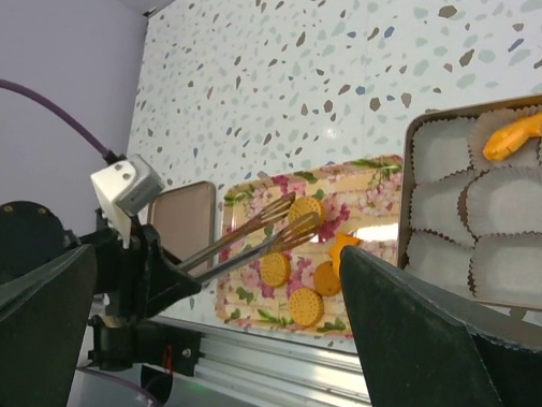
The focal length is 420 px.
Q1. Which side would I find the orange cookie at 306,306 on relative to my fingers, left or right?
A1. right

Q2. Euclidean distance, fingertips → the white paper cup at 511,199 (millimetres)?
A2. 360

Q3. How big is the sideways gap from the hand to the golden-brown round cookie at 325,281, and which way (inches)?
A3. 5.1 right

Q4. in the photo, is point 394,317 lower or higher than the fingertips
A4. lower

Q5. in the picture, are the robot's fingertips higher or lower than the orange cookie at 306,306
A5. higher

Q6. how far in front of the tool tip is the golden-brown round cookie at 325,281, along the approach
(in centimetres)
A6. 17.8

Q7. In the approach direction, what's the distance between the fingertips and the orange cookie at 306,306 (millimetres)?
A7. 159

